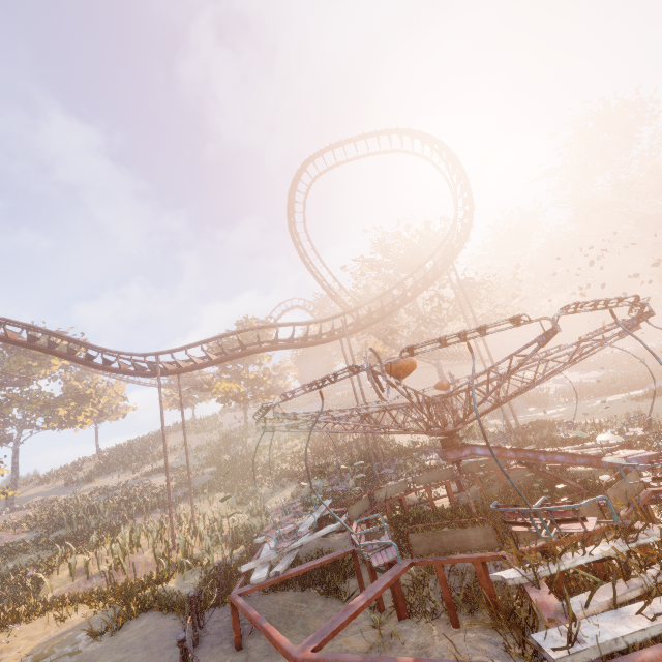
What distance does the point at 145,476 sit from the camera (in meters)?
38.2

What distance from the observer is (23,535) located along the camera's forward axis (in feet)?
82.6

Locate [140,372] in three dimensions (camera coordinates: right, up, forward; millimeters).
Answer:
(-10711, -2351, 18578)

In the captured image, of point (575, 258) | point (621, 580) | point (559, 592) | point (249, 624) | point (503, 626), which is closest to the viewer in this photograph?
point (621, 580)

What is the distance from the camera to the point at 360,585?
7598mm

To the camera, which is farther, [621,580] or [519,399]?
[519,399]

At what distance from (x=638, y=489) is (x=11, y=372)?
167 ft

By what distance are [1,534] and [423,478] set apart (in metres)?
34.8

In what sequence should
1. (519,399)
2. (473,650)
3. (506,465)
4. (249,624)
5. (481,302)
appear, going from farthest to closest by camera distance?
(519,399), (481,302), (506,465), (249,624), (473,650)

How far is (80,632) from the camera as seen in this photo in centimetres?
896

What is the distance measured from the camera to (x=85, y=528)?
21.7 m

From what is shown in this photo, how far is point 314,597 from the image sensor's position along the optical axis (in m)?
8.16

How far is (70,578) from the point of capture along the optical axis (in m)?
14.5

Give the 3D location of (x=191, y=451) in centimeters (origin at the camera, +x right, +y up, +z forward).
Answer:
(-1945, -1685, 4628)

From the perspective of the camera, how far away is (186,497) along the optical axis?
25781 millimetres

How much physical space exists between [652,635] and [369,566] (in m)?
4.83

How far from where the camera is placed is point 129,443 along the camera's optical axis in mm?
55688

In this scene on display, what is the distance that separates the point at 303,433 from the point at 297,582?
33.7m

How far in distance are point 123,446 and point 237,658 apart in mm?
58581

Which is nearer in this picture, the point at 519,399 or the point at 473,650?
the point at 473,650

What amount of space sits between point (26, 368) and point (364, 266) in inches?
1535

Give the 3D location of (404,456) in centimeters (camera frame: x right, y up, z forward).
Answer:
(456, -774, 2039)

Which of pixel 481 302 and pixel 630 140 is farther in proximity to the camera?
pixel 630 140
